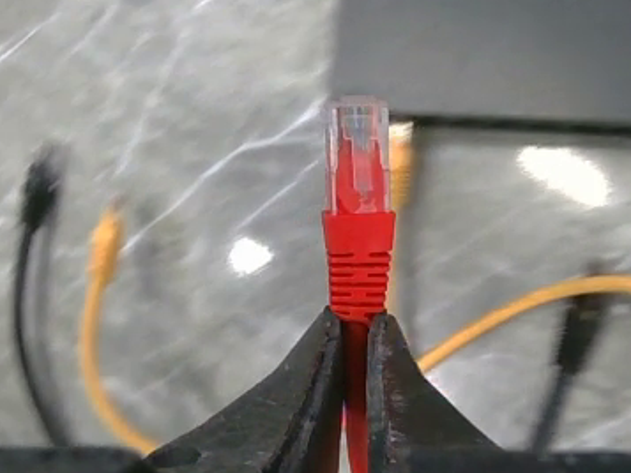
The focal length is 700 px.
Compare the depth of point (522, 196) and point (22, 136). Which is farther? point (22, 136)
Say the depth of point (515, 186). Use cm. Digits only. 26.9
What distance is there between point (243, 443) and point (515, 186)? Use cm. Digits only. 21.2
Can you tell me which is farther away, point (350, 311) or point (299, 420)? point (350, 311)
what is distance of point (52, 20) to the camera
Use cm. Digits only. 37.1
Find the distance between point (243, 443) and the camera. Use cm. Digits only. 8.1
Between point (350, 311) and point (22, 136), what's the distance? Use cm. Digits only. 29.1
